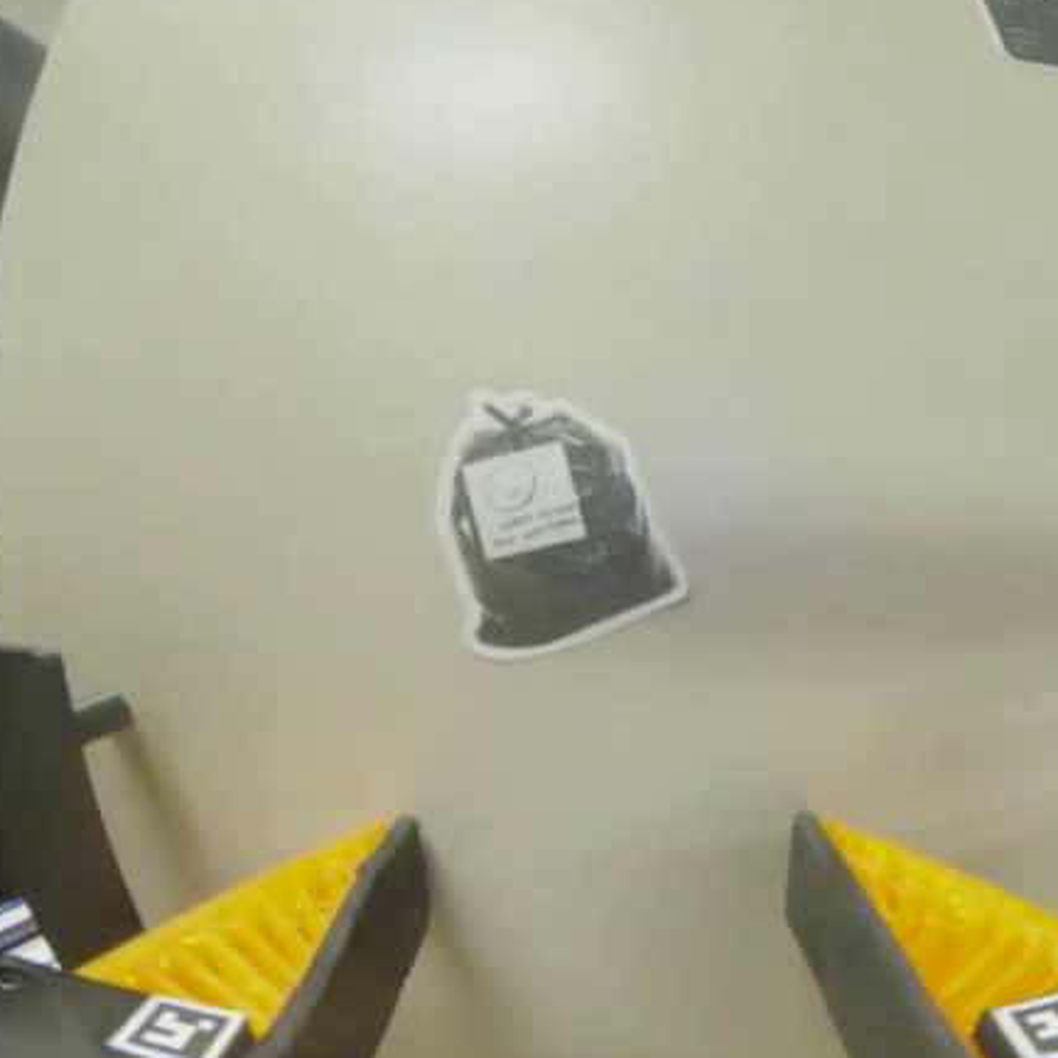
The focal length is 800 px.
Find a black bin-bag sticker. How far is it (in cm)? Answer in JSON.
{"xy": [563, 558], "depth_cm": 14.3}
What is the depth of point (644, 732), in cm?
14.1
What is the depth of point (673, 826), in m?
0.140
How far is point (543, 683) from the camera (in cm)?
14.2
